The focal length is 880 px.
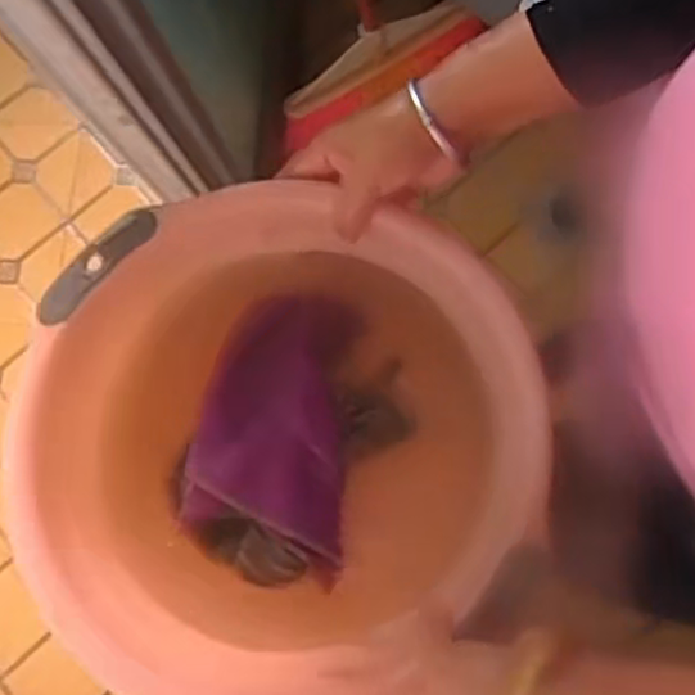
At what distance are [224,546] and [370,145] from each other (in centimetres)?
25.8

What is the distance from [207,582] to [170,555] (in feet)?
0.09

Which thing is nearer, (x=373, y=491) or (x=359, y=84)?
(x=373, y=491)

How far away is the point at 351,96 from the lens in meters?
1.27

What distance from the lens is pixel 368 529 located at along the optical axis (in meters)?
0.57

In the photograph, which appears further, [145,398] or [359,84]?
[359,84]

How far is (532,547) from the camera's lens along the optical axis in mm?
478

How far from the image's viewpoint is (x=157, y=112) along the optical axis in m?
0.71

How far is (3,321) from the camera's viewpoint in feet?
4.29

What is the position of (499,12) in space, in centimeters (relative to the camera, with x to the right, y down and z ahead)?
(21.9, -48.6, 121.2)

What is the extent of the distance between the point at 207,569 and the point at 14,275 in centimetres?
88.7

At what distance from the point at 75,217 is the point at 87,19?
0.78 metres

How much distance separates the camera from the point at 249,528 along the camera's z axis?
21.50 inches

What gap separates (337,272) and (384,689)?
248 millimetres

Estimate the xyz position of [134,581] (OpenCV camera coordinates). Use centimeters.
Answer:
(-12.0, 13.1, 54.1)

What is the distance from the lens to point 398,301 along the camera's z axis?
585 mm

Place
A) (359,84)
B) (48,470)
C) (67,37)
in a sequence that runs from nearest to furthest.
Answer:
1. (48,470)
2. (67,37)
3. (359,84)

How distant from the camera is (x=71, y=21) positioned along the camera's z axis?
1.840 feet

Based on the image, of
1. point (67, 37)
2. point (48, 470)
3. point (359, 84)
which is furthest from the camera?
point (359, 84)

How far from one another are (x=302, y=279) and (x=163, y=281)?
0.09 m

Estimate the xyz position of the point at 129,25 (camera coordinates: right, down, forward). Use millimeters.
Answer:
(-152, -227, 608)

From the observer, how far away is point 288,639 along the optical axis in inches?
21.60

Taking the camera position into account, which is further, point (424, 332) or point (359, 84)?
point (359, 84)
